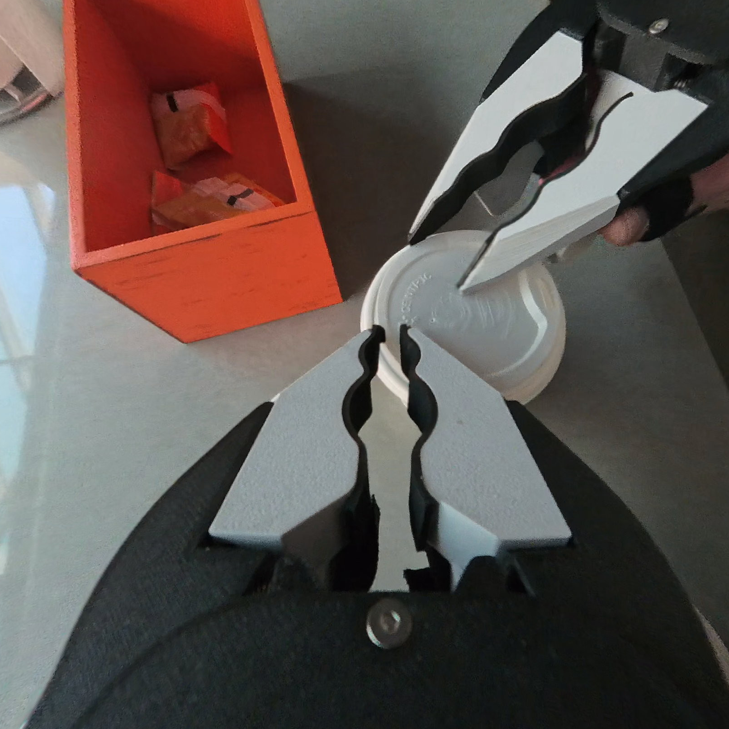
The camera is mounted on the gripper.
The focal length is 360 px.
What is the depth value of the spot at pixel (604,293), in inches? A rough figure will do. 11
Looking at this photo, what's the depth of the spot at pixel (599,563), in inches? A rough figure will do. 2
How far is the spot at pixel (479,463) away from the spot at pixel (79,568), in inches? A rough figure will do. 11
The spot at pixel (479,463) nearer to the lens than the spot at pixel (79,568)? Yes
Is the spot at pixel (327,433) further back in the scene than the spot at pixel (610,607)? Yes
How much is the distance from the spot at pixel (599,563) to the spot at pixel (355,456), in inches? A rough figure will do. 2
